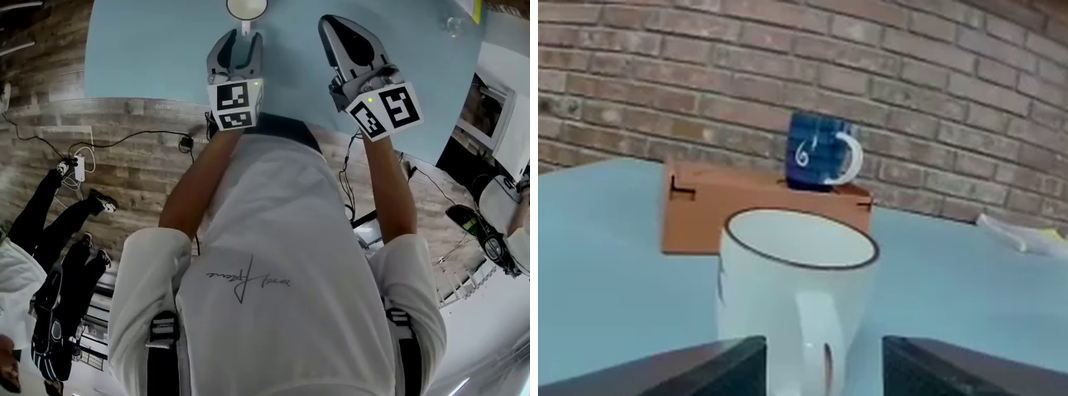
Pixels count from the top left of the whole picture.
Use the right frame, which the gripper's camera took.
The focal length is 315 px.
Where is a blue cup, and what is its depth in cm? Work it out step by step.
Position in the image: (821, 154)
Edges: (785, 151), (861, 151)
Size in the image = 861 - 785 = 76 px
True size ≈ 8.7 cm
Distance from the camera = focal length × true size / size in the image = 315 × 8.7 / 76 = 36.1 cm
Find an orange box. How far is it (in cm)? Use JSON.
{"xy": [756, 195], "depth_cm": 31.5}
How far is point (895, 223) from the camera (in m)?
0.60
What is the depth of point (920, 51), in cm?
67.2
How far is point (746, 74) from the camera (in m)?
0.66
